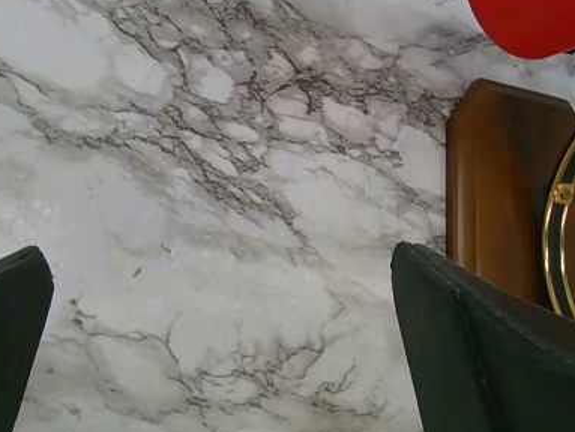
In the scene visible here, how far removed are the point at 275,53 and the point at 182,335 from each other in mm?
177

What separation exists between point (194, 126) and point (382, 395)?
0.198 meters

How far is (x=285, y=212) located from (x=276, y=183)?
1.8 centimetres

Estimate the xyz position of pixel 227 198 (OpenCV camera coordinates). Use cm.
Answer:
(-3.5, -1.0, 33.6)

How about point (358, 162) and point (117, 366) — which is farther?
point (358, 162)

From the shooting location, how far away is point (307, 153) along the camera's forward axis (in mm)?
362

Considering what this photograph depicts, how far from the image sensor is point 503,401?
9.2 centimetres

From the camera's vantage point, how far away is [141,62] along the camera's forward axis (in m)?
0.321

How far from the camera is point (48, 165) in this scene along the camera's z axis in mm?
294

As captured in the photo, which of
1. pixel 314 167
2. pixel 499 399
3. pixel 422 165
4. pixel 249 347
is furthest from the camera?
pixel 422 165

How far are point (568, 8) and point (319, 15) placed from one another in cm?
15.2

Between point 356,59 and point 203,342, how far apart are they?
205 mm

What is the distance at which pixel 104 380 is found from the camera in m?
0.296

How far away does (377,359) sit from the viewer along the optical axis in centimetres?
36.9

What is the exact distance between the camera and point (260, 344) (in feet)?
1.102

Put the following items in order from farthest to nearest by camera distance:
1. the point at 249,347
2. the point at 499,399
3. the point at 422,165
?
the point at 422,165
the point at 249,347
the point at 499,399

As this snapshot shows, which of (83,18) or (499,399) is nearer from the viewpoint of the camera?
(499,399)

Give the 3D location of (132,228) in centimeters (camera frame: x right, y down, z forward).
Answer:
(-8.3, 0.7, 31.0)

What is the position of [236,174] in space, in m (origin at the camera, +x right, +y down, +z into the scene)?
(-0.030, -0.024, 0.340)

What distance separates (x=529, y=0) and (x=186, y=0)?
18.5 centimetres

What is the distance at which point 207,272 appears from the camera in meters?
0.326

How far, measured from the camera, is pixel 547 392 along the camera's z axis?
0.260 ft

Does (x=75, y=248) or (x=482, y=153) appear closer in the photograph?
(x=75, y=248)
